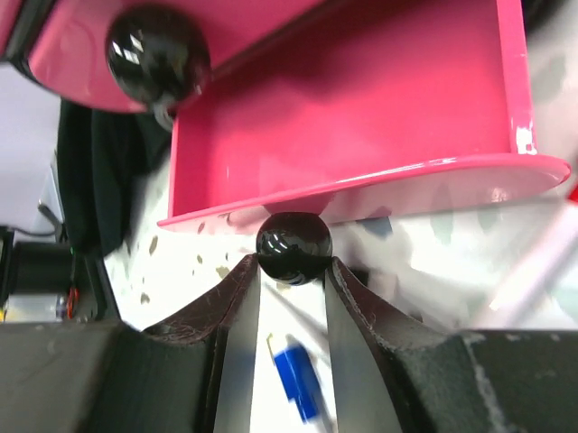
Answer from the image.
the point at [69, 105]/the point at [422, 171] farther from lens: The point at [69, 105]
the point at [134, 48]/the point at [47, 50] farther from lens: The point at [47, 50]
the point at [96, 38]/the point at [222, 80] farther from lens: The point at [222, 80]
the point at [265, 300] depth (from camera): 20.0 cm
